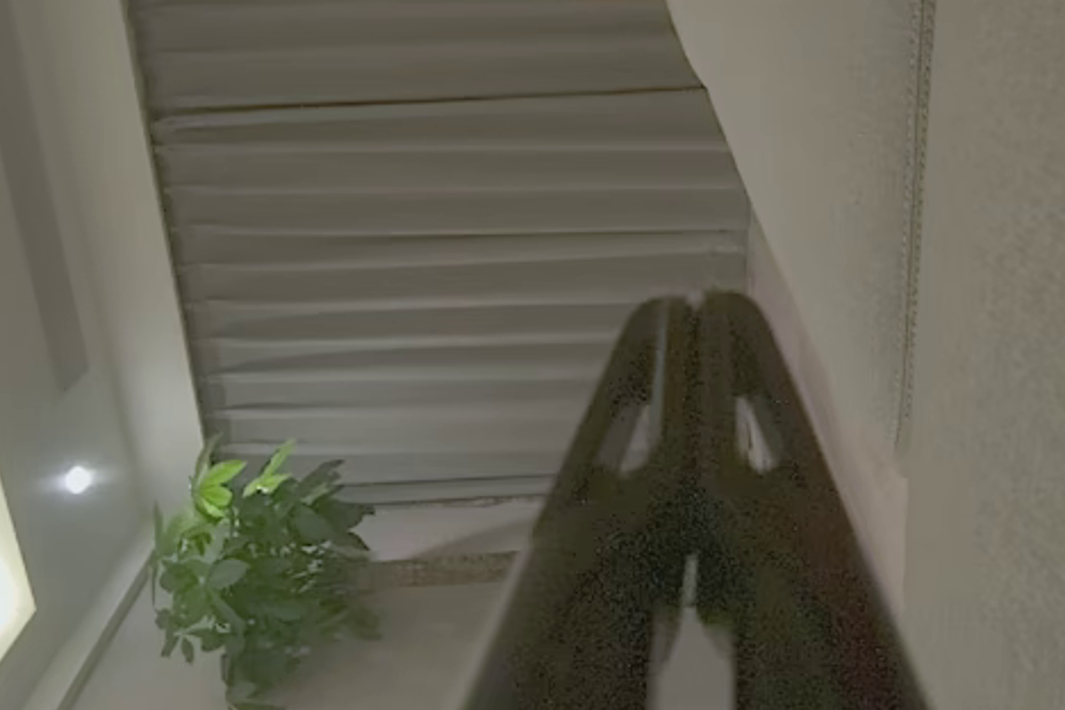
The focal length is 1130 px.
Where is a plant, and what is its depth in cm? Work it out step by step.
Position in the image: (262, 551)
Opposite edges: (160, 591), (358, 579)
Size in pixels = √((358 − 160)² + (591 − 579)²) = 198 px
True size ≈ 60.7 cm
Distance from the camera = focal length × true size / size in pixels = 1130 × 60.7 / 198 = 346.4 cm
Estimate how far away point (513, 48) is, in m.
3.809
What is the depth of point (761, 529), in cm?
7.6
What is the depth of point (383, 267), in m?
4.032
